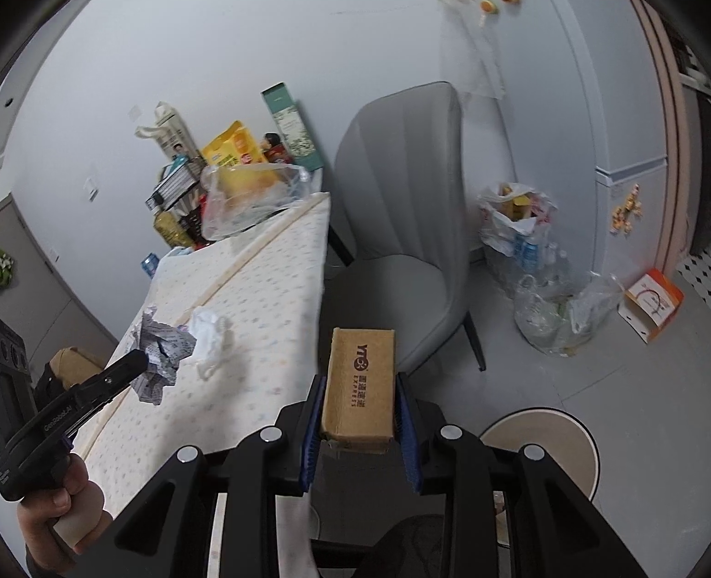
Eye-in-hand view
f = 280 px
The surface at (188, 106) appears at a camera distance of 0.780 m.
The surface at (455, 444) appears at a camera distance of 0.068 m.
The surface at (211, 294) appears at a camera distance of 0.456 m.
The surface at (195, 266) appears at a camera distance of 0.603 m.
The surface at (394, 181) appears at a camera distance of 0.710 m.
